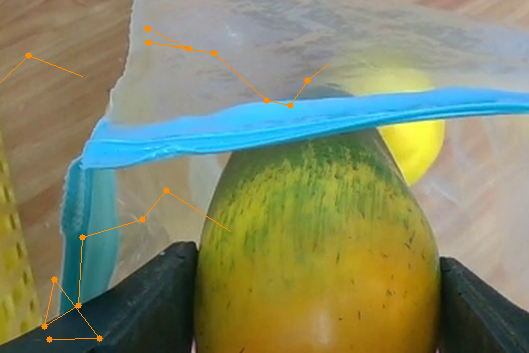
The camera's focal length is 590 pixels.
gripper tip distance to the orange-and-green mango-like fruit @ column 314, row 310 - 4.0 cm.
